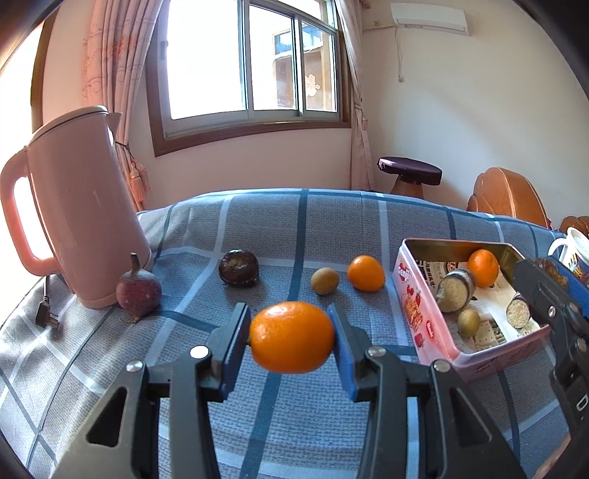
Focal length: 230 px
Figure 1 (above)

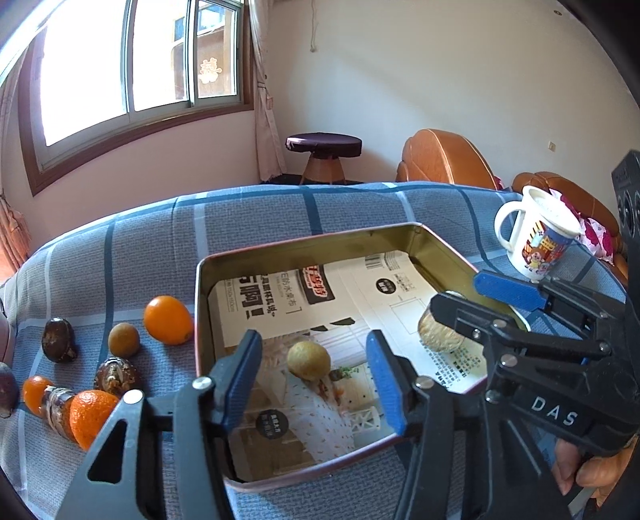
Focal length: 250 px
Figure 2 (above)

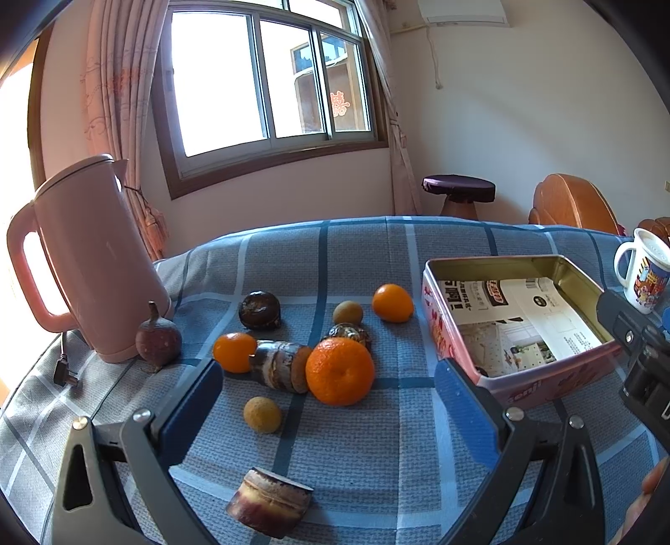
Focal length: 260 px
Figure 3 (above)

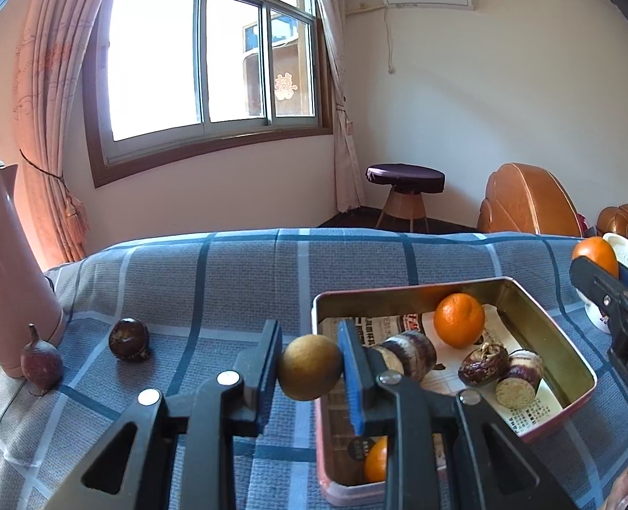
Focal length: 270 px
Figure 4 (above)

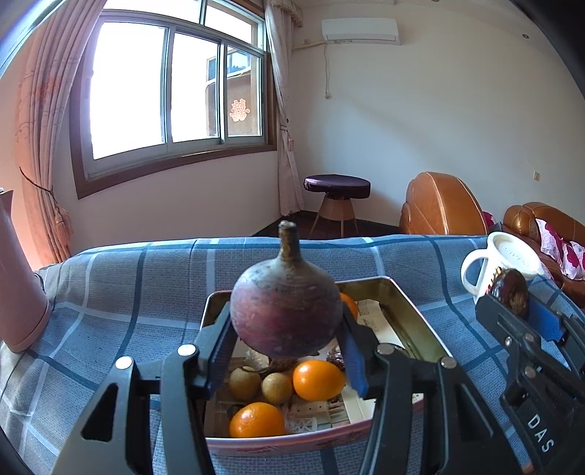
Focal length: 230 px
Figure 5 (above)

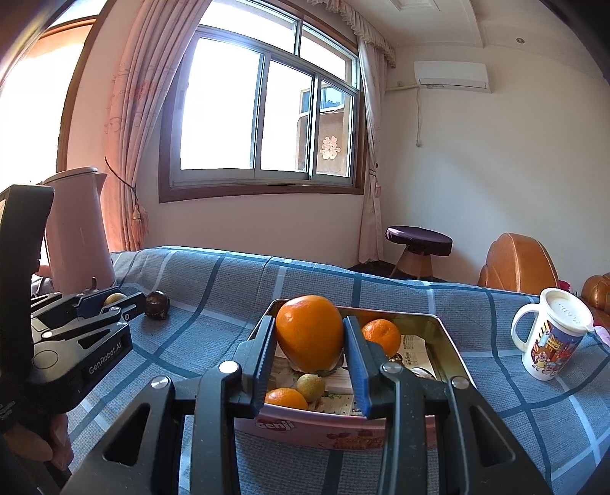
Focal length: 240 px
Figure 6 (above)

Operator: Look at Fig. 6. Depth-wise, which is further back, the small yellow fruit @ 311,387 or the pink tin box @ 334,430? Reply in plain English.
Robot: The small yellow fruit is further away.
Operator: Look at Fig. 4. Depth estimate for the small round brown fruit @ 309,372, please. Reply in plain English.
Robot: Roughly 3.7 inches from the viewpoint.
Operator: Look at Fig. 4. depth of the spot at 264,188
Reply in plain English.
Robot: Its depth is about 62.2 inches.
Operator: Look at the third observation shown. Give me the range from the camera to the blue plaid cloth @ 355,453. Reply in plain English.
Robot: Depth: 5.4 inches.
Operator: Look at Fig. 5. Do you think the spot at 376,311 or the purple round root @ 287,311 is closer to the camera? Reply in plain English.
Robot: The purple round root @ 287,311 sits closer.
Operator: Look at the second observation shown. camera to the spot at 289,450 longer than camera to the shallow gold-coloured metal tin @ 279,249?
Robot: No.
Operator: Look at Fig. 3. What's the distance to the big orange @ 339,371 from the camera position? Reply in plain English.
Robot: About 6.2 inches.
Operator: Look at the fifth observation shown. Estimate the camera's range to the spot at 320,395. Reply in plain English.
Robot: It's roughly 5.7 inches from the lens.
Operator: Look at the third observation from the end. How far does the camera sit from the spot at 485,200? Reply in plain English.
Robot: Roughly 67.3 inches from the viewpoint.
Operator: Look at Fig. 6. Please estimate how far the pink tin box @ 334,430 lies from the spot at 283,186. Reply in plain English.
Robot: ~59.4 inches
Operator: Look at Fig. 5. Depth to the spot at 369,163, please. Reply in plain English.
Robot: Around 83.4 inches.
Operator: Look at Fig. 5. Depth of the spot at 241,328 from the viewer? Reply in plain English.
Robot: Close to 3.5 inches.
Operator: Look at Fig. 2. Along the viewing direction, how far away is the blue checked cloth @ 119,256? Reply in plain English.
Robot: The depth is 7.1 inches.
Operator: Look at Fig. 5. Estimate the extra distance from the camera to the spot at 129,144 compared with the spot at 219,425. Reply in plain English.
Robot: 30.7 inches behind.
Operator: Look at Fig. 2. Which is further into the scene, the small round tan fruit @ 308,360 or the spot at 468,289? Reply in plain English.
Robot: Farther: the spot at 468,289
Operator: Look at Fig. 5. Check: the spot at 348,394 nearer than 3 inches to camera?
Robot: No.
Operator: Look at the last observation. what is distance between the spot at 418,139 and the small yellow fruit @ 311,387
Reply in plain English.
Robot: The distance is about 100.7 inches.
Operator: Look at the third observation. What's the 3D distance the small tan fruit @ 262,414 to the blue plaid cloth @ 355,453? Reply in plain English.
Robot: The distance is about 2.6 inches.
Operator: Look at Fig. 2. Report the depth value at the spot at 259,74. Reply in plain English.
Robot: 61.4 inches.
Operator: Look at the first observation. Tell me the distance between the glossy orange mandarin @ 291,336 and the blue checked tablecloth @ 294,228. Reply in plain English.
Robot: That's roughly 7.9 inches.
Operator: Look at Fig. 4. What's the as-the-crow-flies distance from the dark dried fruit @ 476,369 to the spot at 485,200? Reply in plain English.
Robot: That's roughly 80.0 inches.
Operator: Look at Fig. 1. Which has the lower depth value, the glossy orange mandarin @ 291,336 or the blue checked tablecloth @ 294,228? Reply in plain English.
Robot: That would be the glossy orange mandarin.
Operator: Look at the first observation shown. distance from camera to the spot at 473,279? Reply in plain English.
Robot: 6.8 inches.
